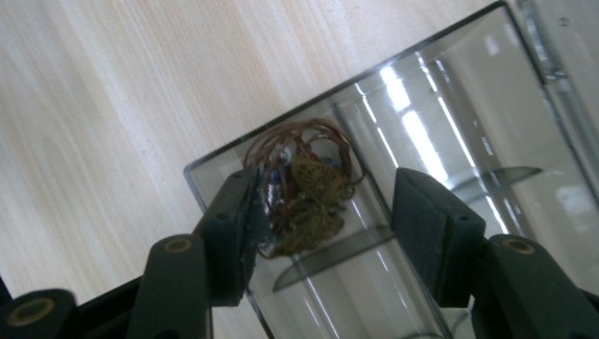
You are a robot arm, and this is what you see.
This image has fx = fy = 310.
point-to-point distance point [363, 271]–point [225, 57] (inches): 5.1
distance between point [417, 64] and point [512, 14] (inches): 1.8
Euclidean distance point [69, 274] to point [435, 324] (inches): 7.9
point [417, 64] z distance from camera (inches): 5.7
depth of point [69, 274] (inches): 6.8
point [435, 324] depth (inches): 6.2
